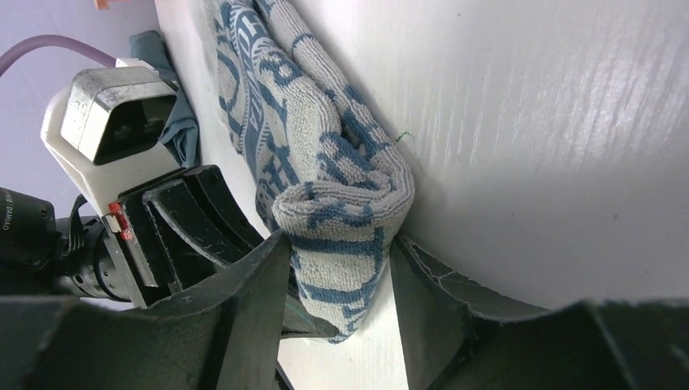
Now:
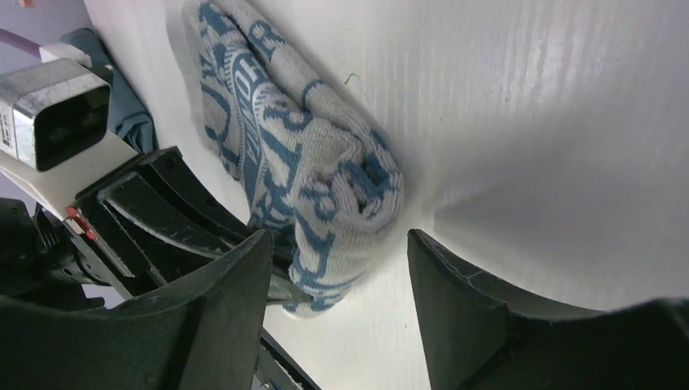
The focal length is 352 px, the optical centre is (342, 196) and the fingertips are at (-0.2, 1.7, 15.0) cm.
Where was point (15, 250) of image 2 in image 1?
[32, 255]
